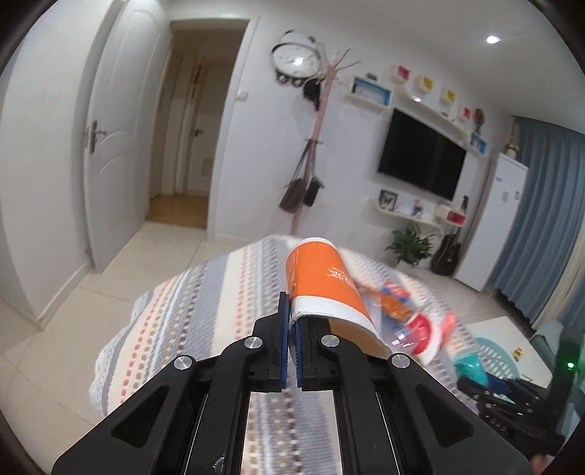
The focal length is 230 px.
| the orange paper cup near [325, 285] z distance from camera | 0.1 m |
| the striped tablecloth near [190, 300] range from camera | 0.3 m |
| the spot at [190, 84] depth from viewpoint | 2.2 m |
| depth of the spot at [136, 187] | 1.6 m |
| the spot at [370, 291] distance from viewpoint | 0.3 m |
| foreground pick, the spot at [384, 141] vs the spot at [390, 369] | The spot at [390, 369] |
